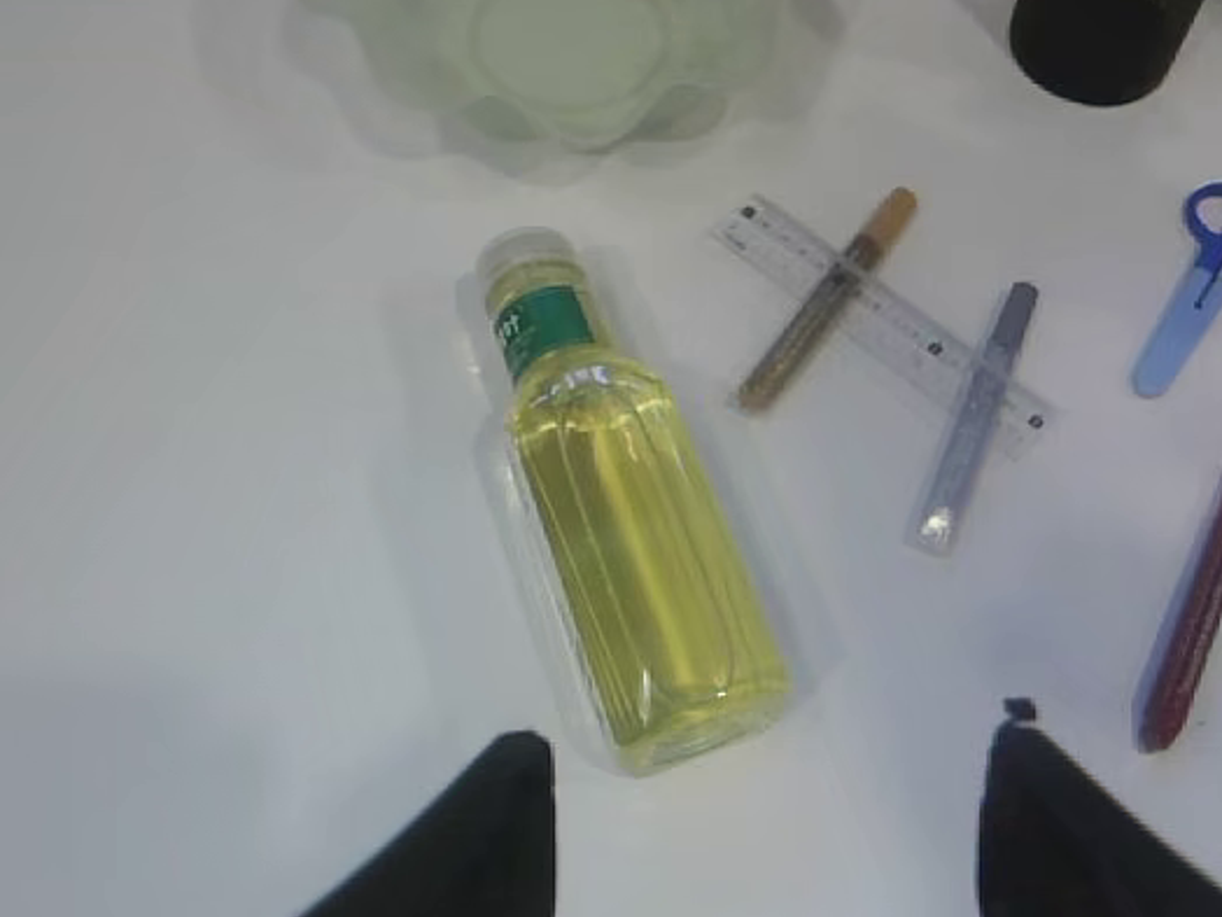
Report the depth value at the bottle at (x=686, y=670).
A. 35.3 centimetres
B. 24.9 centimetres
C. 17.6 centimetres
A. 35.3 centimetres
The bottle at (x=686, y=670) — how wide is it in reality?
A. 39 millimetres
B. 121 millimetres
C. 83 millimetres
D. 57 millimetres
D. 57 millimetres
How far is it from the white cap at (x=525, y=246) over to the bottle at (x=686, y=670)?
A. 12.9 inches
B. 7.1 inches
B. 7.1 inches
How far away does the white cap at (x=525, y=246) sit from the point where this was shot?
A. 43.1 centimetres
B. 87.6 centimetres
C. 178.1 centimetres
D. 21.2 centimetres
A. 43.1 centimetres
